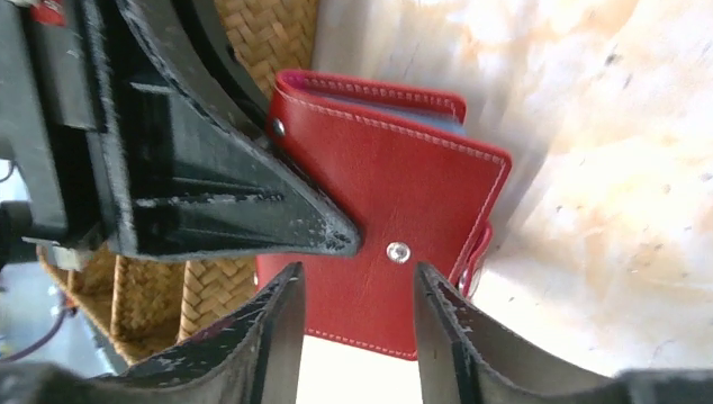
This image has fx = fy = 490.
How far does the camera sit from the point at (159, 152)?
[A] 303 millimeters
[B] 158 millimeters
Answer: [B]
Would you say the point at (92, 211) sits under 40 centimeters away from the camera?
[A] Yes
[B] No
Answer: [A]
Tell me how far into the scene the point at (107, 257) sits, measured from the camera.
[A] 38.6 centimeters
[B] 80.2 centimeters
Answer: [A]
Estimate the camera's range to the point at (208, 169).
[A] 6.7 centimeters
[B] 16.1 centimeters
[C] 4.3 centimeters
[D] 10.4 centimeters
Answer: [B]
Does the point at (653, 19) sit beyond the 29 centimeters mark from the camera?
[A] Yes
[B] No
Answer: [B]
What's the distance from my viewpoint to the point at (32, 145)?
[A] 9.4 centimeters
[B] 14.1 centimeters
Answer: [B]
